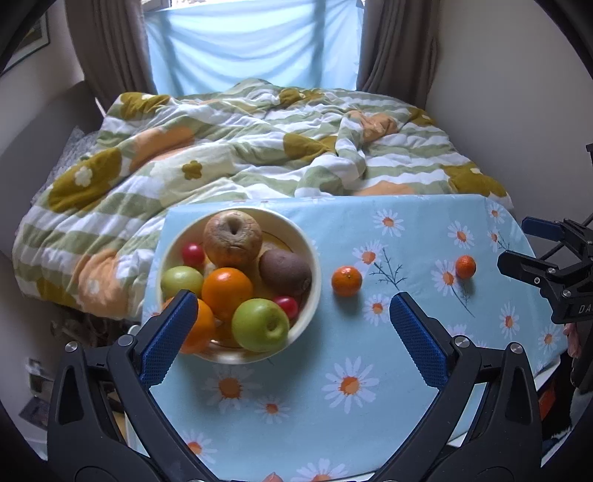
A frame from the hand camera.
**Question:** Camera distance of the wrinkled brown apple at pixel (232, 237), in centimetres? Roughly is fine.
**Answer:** 24cm

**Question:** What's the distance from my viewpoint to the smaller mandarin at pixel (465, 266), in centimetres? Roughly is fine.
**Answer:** 26cm

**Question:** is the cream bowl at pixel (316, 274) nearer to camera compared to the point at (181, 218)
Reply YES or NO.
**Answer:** YES

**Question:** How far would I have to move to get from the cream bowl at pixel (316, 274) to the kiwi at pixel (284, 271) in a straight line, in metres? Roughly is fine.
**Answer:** 0.04m

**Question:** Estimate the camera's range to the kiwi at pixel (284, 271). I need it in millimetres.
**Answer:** 245mm

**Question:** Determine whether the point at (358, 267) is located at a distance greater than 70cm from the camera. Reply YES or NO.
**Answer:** NO

